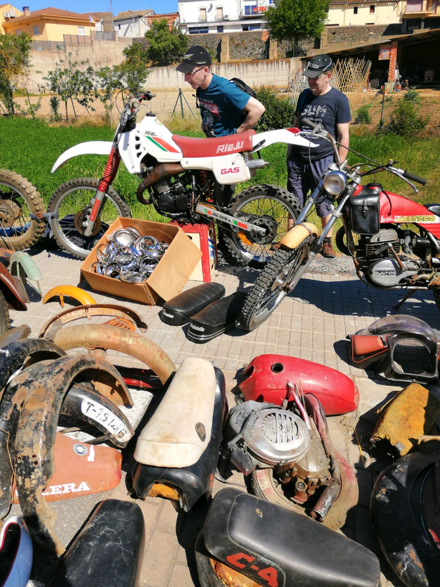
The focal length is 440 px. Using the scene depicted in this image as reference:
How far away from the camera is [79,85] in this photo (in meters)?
27.6

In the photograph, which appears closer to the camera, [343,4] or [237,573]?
[237,573]

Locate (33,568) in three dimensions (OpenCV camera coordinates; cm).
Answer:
(-92, 137, 221)

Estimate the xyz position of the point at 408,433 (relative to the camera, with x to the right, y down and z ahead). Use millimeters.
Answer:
(1162, 865, 2743)

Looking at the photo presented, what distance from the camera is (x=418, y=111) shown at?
64.6 feet

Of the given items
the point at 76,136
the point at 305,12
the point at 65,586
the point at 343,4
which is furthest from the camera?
the point at 343,4

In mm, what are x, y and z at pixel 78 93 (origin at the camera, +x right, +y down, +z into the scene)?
(-8868, -12534, 27758)

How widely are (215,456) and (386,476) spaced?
2.99 feet

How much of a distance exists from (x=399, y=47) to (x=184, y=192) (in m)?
29.8

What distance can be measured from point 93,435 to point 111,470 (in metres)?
0.57

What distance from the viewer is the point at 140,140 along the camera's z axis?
4659 mm

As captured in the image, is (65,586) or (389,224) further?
(389,224)

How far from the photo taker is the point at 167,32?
46676 millimetres

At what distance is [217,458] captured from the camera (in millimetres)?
2481

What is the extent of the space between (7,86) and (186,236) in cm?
3301

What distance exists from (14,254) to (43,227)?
1.27 m

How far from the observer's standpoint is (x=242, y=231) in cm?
491

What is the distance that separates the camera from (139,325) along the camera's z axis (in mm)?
3588

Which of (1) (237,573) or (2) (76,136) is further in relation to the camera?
(2) (76,136)

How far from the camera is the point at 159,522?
2.44 meters

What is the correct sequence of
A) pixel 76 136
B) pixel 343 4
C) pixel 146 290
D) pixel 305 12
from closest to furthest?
1. pixel 146 290
2. pixel 76 136
3. pixel 305 12
4. pixel 343 4

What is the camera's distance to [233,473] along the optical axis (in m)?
2.70

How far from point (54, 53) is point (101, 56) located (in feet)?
16.5
